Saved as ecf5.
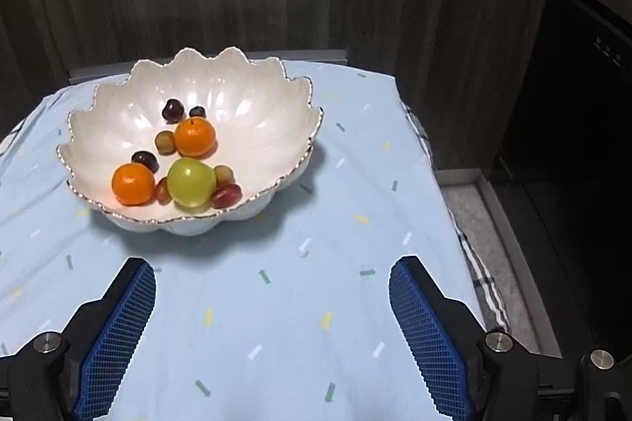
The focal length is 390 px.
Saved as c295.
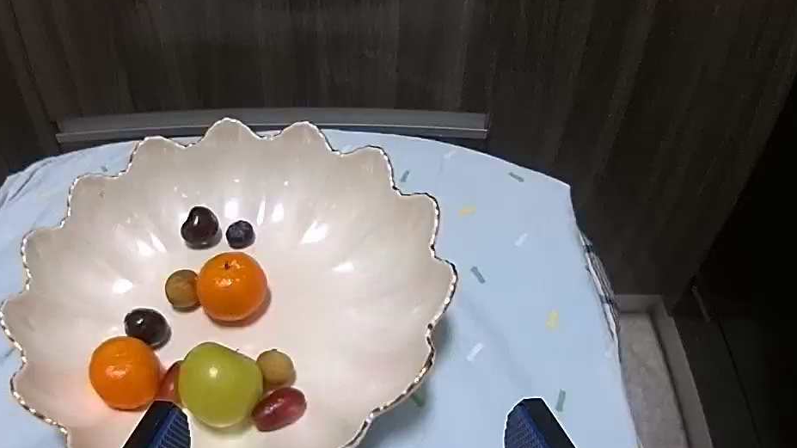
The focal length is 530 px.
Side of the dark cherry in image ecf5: left.
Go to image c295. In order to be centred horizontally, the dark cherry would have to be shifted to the right.
